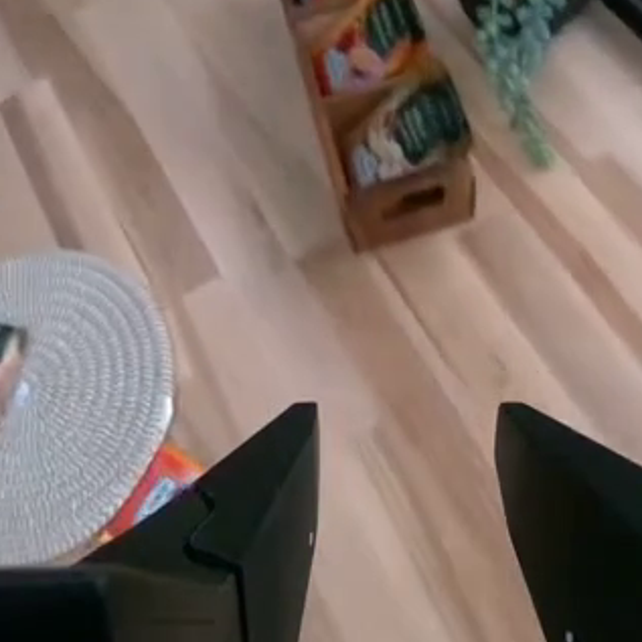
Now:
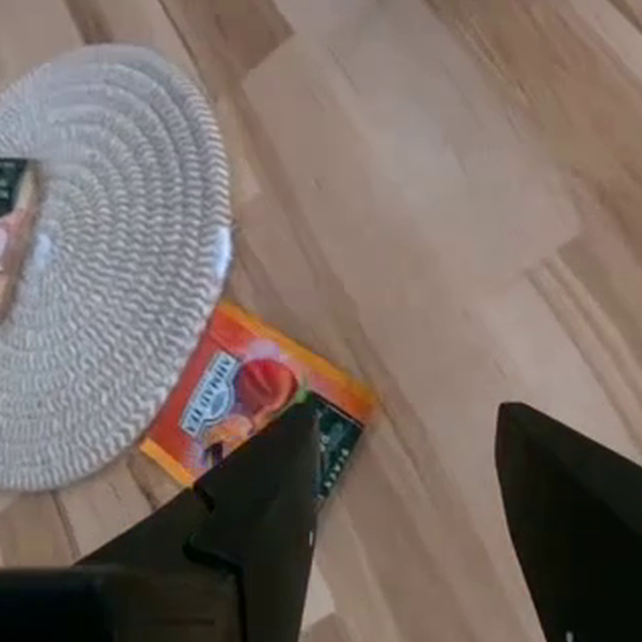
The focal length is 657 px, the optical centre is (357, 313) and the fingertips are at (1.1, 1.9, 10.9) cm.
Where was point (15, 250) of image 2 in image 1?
out of view
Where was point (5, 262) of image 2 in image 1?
out of view
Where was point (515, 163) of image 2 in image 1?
[348, 378]
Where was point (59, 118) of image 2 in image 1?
[37, 299]
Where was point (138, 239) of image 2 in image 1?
[104, 397]
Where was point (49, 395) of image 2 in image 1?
[26, 501]
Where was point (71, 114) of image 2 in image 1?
[48, 298]
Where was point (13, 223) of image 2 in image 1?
out of view
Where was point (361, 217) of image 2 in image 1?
[261, 405]
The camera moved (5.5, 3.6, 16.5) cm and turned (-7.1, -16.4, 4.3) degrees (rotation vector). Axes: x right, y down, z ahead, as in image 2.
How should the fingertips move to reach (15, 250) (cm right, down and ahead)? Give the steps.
Same point in image 1: out of view, so can't triangulate
Estimated depth: about 29.1 cm
Right of the camera: about -15.3 cm
Down from the camera: about -2.8 cm
From the fingertips = (right, down, depth) - fingertips = (-15.3, -2.8, 29.1) - (1.1, 1.9, 10.9) = (-16.4, -4.7, 18.2) cm
Between the fingers? no
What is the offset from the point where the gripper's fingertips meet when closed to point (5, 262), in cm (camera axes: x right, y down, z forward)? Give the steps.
Same point in image 1: out of view, so can't triangulate
Estimated depth: about 29.1 cm
Right of the camera: about -15.8 cm
Down from the camera: about -2.3 cm
From the fingertips = (right, down, depth) - fingertips = (-15.8, -2.3, 29.1) - (1.1, 1.9, 10.9) = (-16.9, -4.2, 18.2) cm
Between the fingers? no
